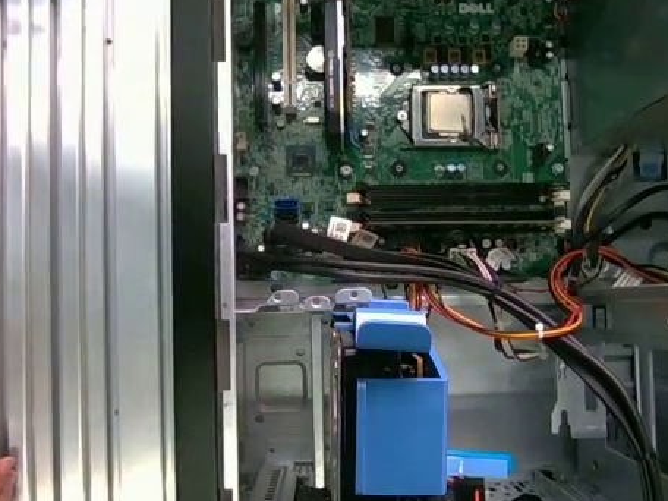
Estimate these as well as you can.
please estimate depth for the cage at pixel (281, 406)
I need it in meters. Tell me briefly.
The cage at pixel (281, 406) lies at roughly 0.419 m from the camera.
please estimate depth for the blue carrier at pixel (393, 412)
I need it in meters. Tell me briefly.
The blue carrier at pixel (393, 412) lies at roughly 0.118 m from the camera.
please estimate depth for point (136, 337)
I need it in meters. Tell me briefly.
Point (136, 337) lies at roughly 0.426 m from the camera.
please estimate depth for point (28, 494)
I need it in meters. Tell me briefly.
Point (28, 494) lies at roughly 0.414 m from the camera.
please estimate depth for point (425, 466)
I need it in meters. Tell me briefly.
Point (425, 466) lies at roughly 0.117 m from the camera.
